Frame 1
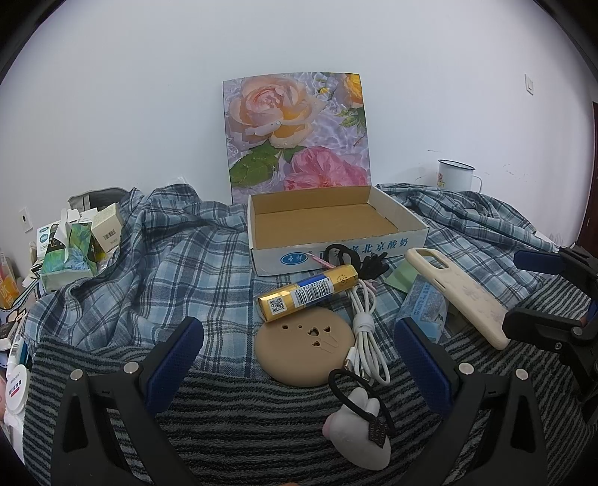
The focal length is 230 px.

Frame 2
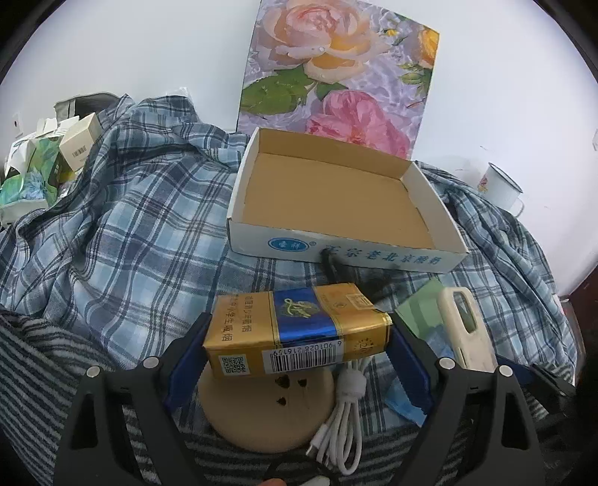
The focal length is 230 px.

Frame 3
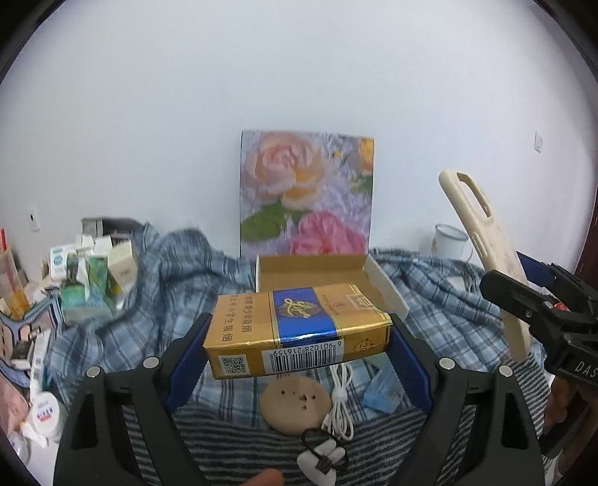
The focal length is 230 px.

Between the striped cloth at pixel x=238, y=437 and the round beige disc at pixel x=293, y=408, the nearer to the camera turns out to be the striped cloth.
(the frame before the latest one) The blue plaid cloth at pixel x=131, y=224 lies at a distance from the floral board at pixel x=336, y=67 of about 34.4 cm.
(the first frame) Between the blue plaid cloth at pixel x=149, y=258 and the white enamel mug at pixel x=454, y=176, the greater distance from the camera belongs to the white enamel mug.
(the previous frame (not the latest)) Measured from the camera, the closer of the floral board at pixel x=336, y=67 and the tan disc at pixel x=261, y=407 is the tan disc.
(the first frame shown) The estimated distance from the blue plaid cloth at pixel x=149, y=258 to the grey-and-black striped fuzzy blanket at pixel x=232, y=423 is 28.9 cm.
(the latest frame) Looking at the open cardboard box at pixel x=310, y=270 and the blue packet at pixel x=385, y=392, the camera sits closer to the blue packet.
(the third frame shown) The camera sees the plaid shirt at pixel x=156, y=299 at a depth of 31.6 cm.
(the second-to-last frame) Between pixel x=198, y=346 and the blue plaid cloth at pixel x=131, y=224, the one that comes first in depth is pixel x=198, y=346.
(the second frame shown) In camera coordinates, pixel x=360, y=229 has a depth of 23.8 cm.
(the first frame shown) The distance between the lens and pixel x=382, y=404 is 12.1 cm.
